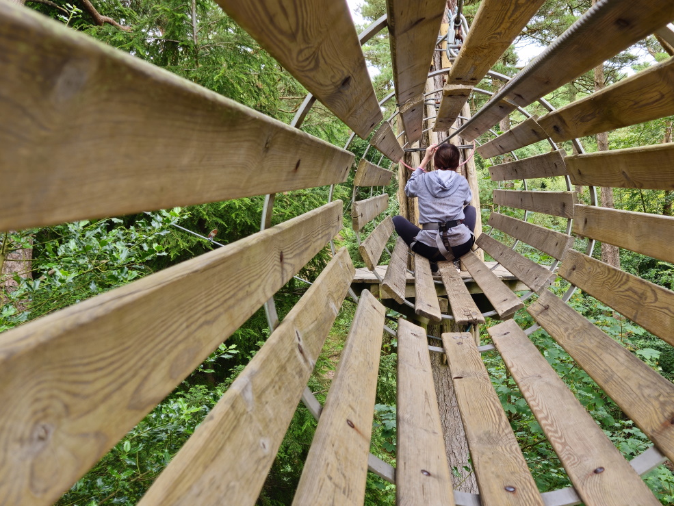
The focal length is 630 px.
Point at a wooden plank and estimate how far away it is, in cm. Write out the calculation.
Pixel: (533, 235)
Edges: (488, 218), (568, 248)
Size in the image = √((568 - 488)² + (248 - 218)²) = 85 px
Physical size ≈ 40.2 cm
Distance from the camera = focal length × physical size / size in the image = 630 × 40.2 / 85 = 298.0 cm
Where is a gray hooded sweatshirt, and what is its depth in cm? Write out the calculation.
Pixel: (441, 204)
Edges: (431, 171), (453, 246)
Size in the image = √((453 - 431)² + (246 - 171)²) = 78 px
Physical size ≈ 43.4 cm
Distance from the camera = focal length × physical size / size in the image = 630 × 43.4 / 78 = 350.5 cm
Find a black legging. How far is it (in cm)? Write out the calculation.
Pixel: (431, 251)
Edges: (396, 232), (475, 235)
Size in the image = √((475 - 396)² + (235 - 232)²) = 79 px
Physical size ≈ 44.6 cm
Distance from the camera = focal length × physical size / size in the image = 630 × 44.6 / 79 = 355.7 cm
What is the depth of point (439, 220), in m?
3.517
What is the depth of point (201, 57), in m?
3.272
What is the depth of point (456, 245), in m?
3.546
